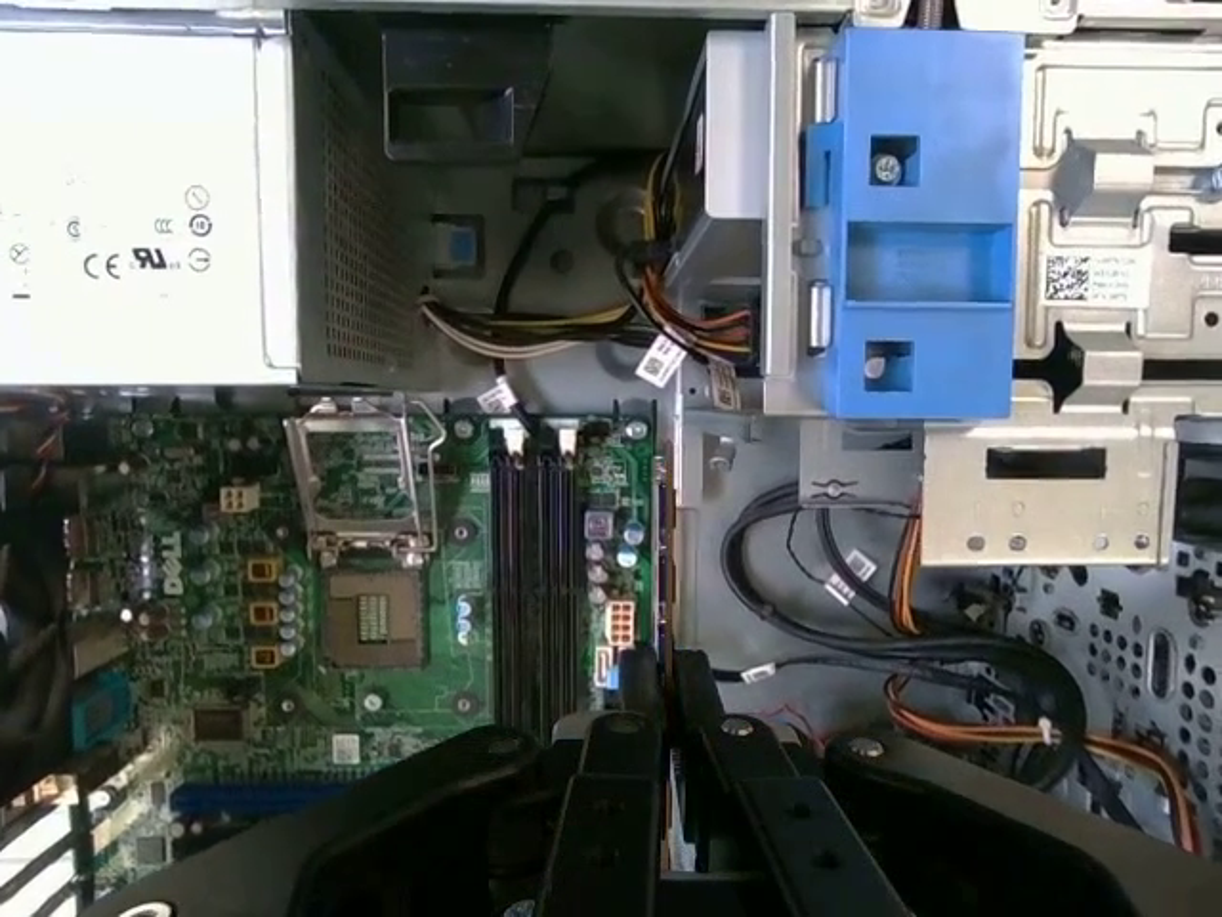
Prompt: Could you tell me the width of the square processor socket at column 375, row 606?
a) 0.7 inches b) 1.0 inches c) 1.6 inches
Response: c

Prompt: nearer the camera? the square processor socket at column 375, row 606 or the blue drive bracket at column 909, row 180
a) the blue drive bracket b) the square processor socket
Response: a

